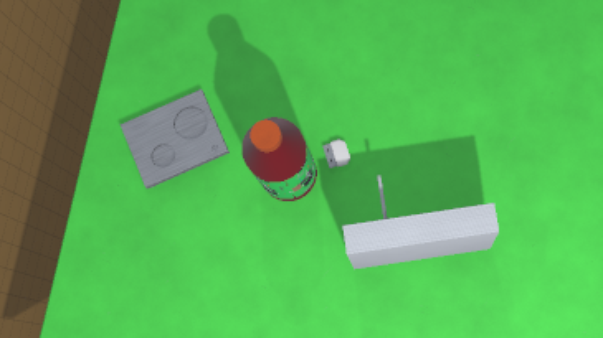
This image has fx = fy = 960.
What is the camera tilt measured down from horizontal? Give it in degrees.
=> 75°.
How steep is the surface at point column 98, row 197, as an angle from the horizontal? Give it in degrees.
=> 0°.
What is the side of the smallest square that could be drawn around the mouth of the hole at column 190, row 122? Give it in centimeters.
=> 4 cm.
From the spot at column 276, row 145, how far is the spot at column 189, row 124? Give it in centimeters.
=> 22 cm.
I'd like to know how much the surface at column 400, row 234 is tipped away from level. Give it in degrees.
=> 0°.
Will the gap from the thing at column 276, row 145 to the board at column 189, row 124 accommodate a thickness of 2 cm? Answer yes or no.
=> Yes.
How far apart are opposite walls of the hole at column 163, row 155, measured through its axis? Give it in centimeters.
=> 3 cm.
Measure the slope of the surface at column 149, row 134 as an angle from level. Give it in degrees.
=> 0°.
